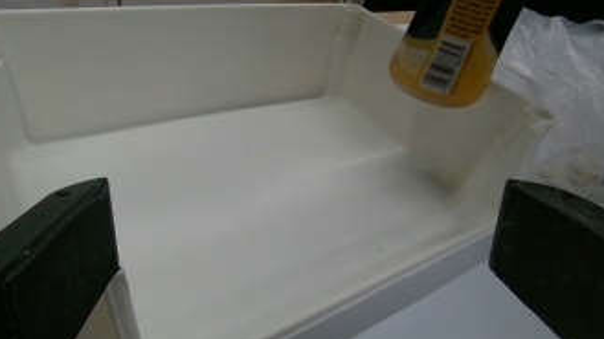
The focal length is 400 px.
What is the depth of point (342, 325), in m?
0.195
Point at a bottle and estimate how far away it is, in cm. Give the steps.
Location: (445, 59)
Edges: (420, 3), (503, 43)
Size in the image = √((503 − 420)² + (43 − 3)²) = 92 px
True size ≈ 5.1 cm
Depth = focal length × true size ÷ size in the image = 400 × 5.1 ÷ 92 = 22.2 cm
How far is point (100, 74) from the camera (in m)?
0.263
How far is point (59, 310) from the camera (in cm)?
7.2
